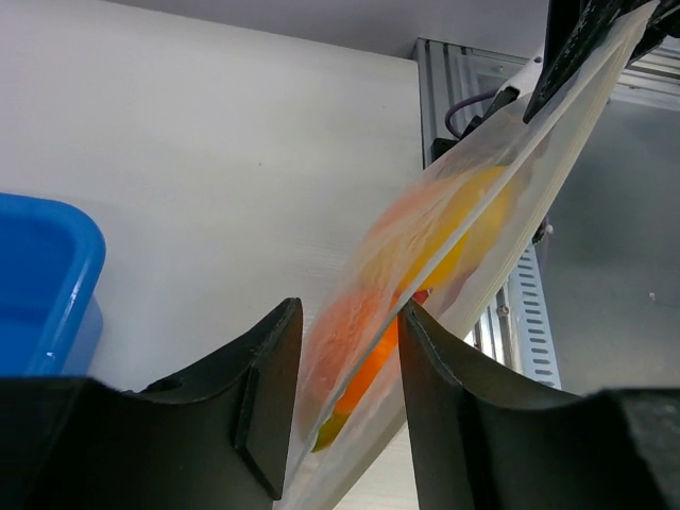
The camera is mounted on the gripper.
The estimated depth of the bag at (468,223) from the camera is 5.7 in.
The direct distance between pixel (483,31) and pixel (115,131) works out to 21.2 in.
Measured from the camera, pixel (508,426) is 1.9 in away.
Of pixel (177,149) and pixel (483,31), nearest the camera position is pixel (177,149).
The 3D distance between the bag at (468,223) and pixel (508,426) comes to 4.1 in.
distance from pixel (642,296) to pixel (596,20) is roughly 17.7 in
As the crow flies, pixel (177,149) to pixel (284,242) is 6.6 in.
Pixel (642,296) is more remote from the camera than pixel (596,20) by 13.5 in.
